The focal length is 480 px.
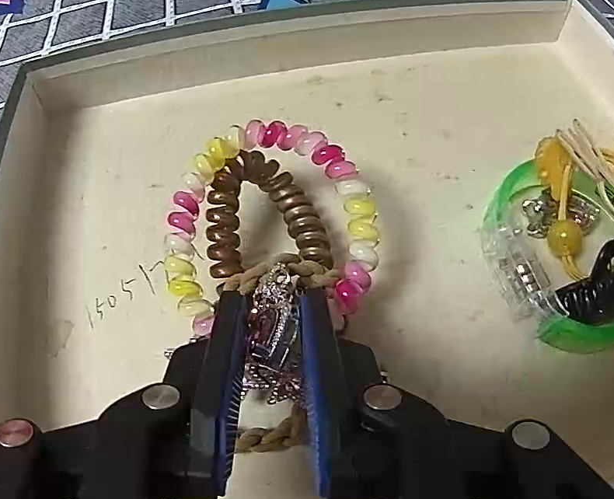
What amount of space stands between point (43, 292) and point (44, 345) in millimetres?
21

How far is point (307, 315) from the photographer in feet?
0.374

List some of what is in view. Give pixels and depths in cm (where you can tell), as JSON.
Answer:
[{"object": "brown bead bracelet", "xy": [309, 218]}, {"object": "cream tray", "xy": [426, 86], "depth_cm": 20.9}, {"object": "pink-and-yellow bead bracelet", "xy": [348, 187]}, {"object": "purple sparkling brooch", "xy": [274, 335], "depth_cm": 13.5}, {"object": "braided cord", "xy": [270, 440]}]

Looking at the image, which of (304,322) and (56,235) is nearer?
(304,322)

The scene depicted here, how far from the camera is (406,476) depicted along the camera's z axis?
6.7 centimetres

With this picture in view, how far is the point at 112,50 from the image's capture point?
0.591 feet

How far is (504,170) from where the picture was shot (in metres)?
0.184

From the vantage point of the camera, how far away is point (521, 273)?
0.146 metres

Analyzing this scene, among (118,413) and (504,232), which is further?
(504,232)

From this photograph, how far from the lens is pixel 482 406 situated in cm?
13.8

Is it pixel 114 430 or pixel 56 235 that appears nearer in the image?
pixel 114 430

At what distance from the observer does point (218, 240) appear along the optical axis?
0.482ft

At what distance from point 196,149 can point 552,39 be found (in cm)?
20.8

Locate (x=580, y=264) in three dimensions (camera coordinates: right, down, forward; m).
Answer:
(0.102, 0.009, 0.159)

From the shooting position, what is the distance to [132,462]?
6.7 cm

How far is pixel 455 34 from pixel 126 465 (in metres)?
0.231

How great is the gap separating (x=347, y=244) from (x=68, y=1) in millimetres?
253

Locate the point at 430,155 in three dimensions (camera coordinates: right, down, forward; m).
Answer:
(0.050, -0.037, 0.187)
